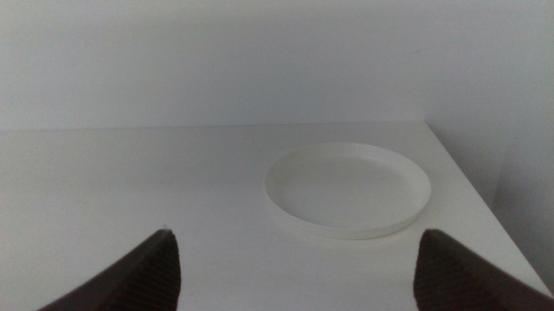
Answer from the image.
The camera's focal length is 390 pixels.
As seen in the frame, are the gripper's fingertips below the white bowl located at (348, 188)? Yes
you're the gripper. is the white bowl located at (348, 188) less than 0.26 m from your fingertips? No
